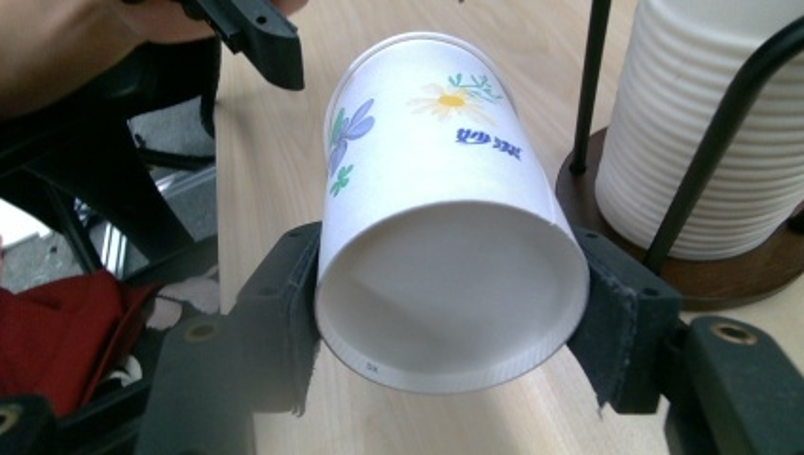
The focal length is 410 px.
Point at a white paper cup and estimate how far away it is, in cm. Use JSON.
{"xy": [450, 298], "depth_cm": 7.2}
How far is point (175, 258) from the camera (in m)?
0.465
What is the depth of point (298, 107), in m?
0.323
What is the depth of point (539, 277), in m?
0.071
